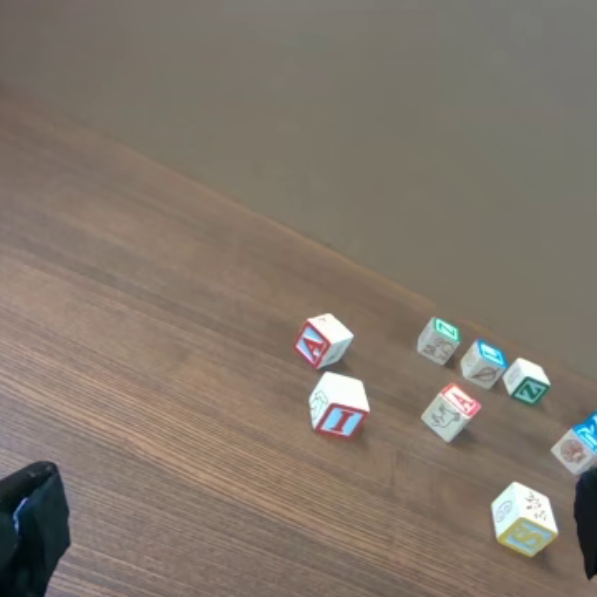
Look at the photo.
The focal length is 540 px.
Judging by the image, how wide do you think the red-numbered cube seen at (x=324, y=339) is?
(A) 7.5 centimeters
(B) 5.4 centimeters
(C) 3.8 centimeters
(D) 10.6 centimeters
C

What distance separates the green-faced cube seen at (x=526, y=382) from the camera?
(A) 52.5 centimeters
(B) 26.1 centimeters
A

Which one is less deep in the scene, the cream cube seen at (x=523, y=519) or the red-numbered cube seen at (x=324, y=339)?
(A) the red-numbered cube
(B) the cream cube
B

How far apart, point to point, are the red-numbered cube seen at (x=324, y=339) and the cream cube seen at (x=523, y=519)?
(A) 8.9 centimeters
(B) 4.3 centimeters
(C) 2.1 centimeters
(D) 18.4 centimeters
D

